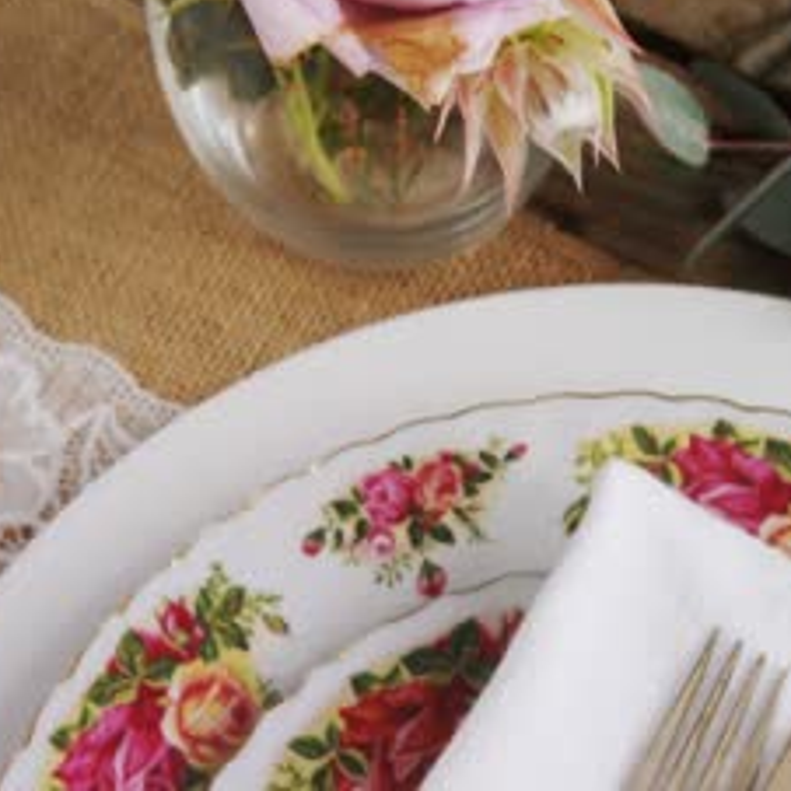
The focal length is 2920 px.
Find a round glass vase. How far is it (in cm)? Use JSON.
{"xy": [323, 148], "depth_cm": 74.8}
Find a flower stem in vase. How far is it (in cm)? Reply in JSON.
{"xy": [313, 134], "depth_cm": 72.3}
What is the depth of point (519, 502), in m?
0.739
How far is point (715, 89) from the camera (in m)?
0.811
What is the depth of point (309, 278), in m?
0.808
